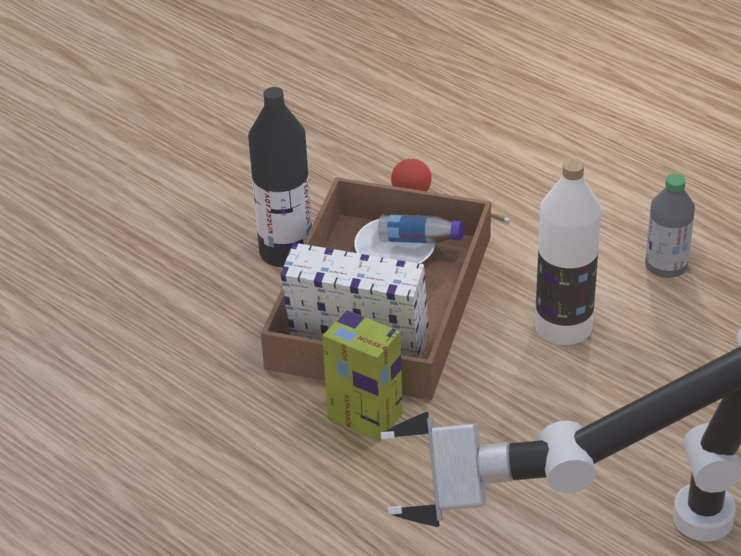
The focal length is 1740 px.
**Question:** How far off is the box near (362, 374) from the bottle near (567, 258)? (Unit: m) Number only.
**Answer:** 0.35

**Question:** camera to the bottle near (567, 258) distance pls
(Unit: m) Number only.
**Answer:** 2.51

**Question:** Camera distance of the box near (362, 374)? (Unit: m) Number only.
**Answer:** 2.42

